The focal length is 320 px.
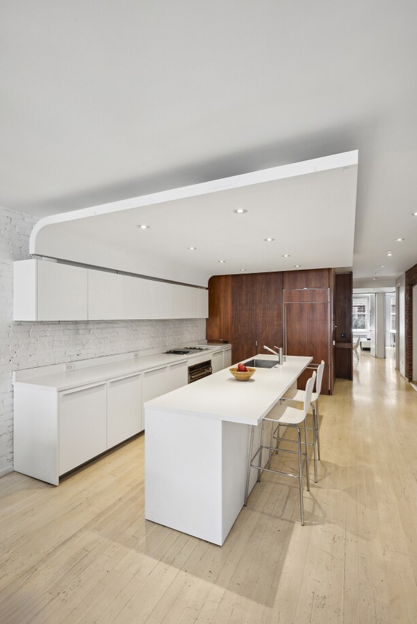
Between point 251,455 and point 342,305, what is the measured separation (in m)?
5.63

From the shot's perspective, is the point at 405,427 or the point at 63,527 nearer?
the point at 63,527

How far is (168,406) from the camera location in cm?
223

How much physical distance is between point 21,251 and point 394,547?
3.88 meters

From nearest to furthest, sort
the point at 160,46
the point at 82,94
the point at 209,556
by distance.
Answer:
the point at 160,46 → the point at 82,94 → the point at 209,556

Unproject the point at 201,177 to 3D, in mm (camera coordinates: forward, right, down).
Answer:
(2387, -50, -1004)

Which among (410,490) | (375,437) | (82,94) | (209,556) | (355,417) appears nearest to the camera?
(82,94)

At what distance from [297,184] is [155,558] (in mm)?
2464

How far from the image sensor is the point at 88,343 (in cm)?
379

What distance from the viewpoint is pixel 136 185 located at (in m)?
2.54

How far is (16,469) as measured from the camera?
3.04 metres

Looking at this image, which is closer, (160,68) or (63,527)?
(160,68)

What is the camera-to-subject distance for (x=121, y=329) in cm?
435

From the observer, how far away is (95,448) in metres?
3.15

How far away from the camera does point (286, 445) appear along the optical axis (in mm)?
3644

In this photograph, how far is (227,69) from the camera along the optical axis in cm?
135

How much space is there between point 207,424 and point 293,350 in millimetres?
4252

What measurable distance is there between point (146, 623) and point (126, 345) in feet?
10.5

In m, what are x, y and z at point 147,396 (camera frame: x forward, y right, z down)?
(3.90, -0.75, 1.04)

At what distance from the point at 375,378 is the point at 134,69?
801cm

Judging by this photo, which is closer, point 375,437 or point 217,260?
point 375,437

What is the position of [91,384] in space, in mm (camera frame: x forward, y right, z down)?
(3069, -1128, 701)

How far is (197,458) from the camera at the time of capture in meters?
2.12
